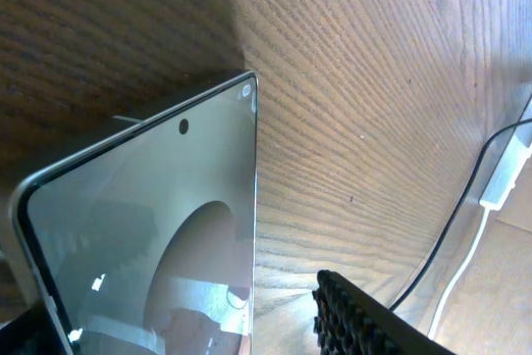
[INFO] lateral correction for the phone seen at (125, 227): left: 1.9 centimetres
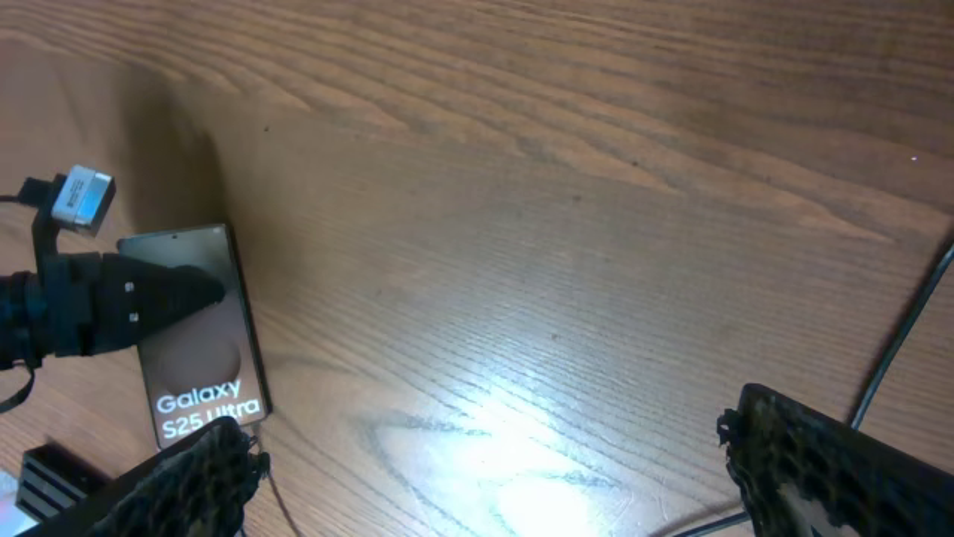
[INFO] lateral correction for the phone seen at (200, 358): left: 21.3 centimetres
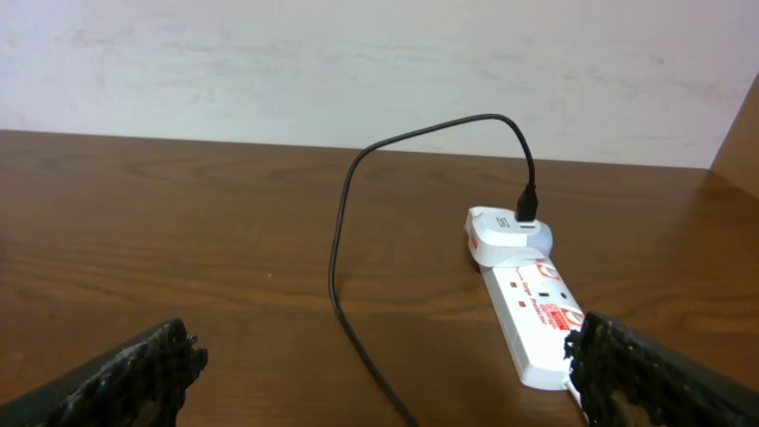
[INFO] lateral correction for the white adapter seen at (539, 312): right: 12.4 centimetres
